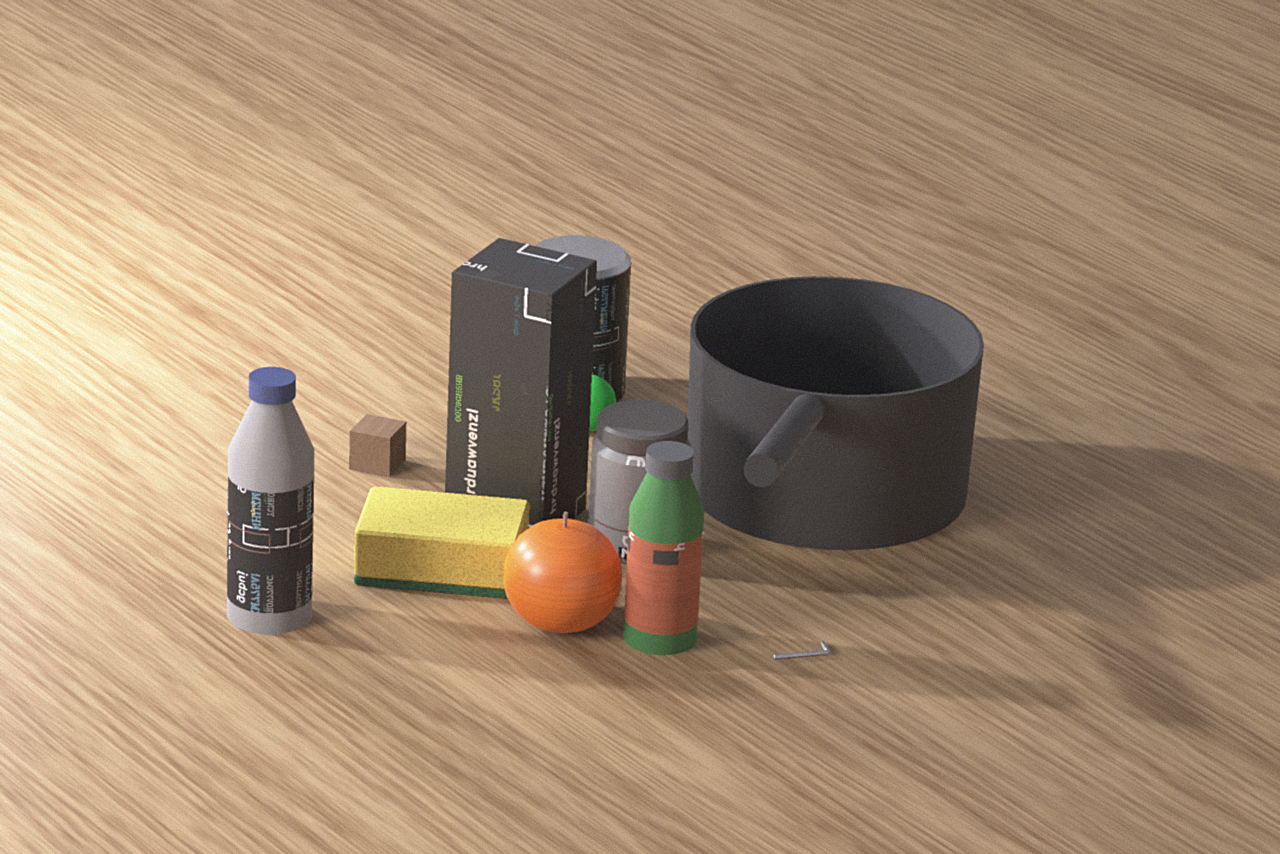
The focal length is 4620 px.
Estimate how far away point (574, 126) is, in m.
3.780
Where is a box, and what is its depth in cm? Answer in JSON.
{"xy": [521, 377], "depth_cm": 304.2}
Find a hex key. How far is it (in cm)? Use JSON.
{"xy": [805, 654], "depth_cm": 296.2}
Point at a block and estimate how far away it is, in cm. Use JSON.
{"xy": [377, 445], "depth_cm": 316.6}
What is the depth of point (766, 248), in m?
3.567
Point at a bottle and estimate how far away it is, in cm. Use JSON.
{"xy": [270, 510], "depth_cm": 292.0}
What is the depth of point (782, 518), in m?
3.100
